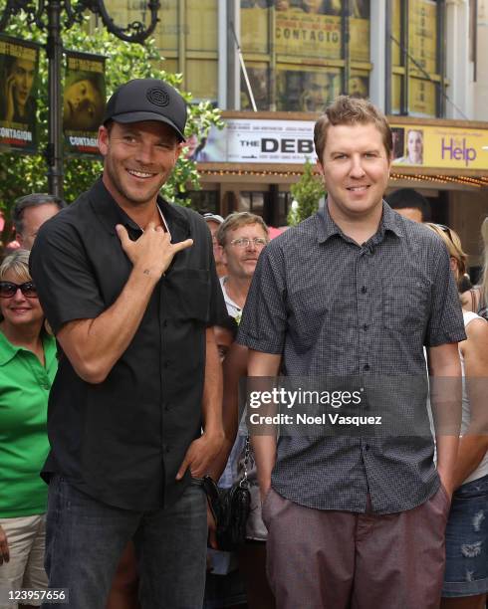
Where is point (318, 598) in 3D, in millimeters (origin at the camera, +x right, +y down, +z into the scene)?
(225, 893, 3299)

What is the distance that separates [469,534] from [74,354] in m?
1.79

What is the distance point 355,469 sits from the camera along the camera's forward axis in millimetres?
3328

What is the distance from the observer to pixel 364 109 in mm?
3494

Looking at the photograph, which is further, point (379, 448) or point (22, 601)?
point (22, 601)

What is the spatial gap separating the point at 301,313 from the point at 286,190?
85.4 ft

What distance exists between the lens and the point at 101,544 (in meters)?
3.33

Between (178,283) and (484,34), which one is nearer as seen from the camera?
(178,283)

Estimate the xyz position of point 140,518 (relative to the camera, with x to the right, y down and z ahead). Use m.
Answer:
(-0.33, 0.69, 3.49)

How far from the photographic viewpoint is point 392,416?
3400mm

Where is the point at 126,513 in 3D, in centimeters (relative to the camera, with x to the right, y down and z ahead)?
(-36, 65, 338)

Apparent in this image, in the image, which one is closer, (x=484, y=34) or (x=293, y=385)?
(x=293, y=385)

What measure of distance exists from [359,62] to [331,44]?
3.05 ft

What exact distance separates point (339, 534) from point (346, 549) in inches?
2.0

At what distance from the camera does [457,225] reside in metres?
32.1

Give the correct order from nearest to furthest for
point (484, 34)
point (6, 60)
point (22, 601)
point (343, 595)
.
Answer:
point (343, 595)
point (22, 601)
point (6, 60)
point (484, 34)

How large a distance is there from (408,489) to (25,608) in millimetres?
2267

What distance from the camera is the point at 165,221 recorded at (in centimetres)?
369

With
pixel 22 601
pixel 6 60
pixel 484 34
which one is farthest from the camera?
pixel 484 34

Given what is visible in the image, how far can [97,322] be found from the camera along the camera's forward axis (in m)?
3.27

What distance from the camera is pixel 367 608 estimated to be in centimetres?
333

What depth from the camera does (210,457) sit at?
11.8 feet

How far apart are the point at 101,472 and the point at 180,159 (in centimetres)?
1387
